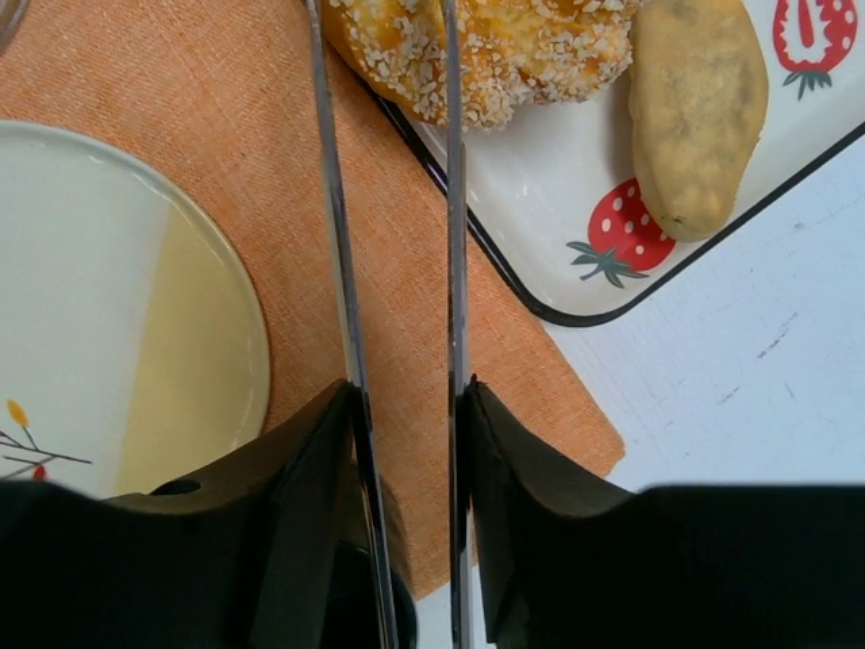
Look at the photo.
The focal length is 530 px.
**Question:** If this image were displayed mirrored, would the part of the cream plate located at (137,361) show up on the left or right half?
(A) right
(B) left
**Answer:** A

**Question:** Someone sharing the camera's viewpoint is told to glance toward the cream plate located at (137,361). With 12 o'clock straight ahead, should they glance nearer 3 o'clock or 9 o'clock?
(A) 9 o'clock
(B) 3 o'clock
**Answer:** A

